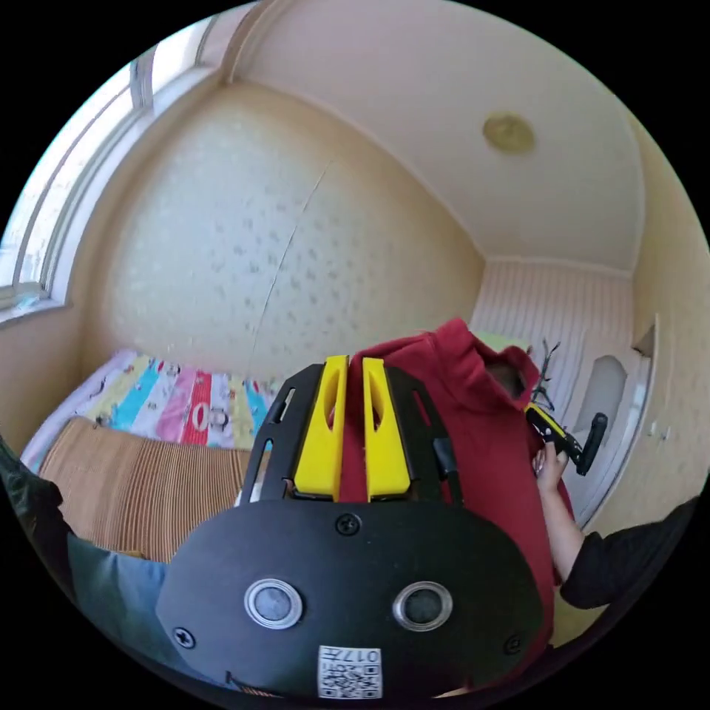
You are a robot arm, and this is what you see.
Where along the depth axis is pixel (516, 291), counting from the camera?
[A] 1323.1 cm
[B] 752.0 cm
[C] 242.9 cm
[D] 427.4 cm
C
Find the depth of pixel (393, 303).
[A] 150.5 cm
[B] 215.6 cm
B
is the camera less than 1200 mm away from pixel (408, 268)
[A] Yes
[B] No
B
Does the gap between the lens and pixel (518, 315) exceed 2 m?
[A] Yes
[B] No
A
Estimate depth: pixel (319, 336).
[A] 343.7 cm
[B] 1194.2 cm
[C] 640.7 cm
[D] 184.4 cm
D
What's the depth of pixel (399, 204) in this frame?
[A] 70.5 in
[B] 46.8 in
A
